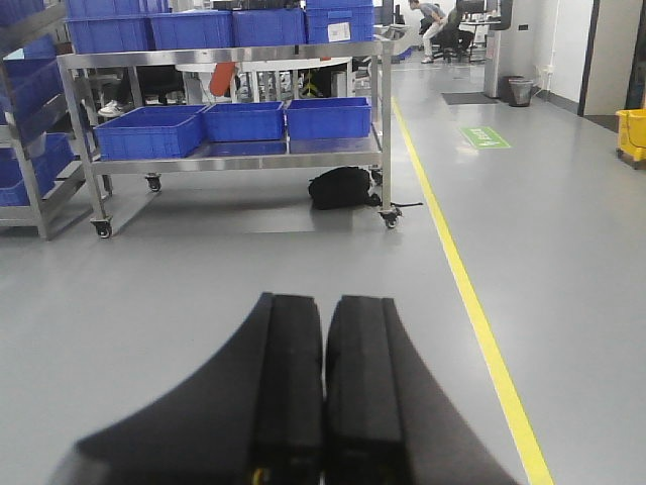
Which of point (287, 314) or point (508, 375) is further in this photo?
point (508, 375)

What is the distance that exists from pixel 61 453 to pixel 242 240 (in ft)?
4.063

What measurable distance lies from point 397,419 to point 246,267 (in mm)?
2067

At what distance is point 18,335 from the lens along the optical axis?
1.737 meters

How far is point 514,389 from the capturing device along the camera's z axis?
4.564ft

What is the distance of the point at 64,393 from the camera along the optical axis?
1459 millimetres

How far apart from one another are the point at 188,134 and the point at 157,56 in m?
0.407

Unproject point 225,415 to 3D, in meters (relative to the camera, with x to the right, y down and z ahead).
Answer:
(-0.012, 0.028, 0.071)

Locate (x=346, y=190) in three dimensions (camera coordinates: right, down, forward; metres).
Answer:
(0.185, -0.160, 2.658)

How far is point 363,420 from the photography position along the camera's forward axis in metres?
0.075

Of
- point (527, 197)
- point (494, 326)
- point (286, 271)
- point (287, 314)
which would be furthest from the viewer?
point (527, 197)

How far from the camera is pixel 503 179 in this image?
120.05 inches

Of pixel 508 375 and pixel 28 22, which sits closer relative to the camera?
pixel 508 375

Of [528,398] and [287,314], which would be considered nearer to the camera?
[287,314]

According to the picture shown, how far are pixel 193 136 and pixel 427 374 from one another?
255.0 cm

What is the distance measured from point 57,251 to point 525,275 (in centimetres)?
206.4

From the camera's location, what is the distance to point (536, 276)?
6.434ft

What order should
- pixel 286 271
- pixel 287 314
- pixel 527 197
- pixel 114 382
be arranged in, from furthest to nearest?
pixel 527 197
pixel 286 271
pixel 114 382
pixel 287 314

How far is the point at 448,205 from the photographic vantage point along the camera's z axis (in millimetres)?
2681

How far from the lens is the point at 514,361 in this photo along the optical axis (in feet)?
4.925

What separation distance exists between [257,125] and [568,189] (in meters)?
1.776

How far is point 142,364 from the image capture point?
155.8 centimetres

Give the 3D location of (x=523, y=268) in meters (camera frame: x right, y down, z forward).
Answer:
(0.849, 0.192, 2.017)
